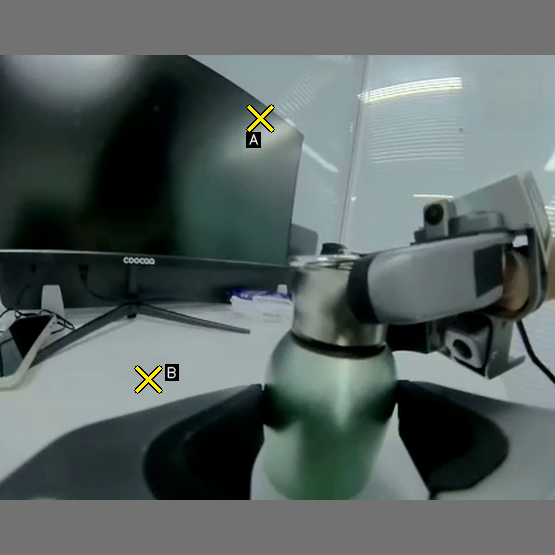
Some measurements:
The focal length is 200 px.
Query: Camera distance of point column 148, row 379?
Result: About 0.19 metres
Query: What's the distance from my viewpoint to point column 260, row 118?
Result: About 0.37 metres
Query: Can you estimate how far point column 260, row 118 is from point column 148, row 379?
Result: About 0.48 metres
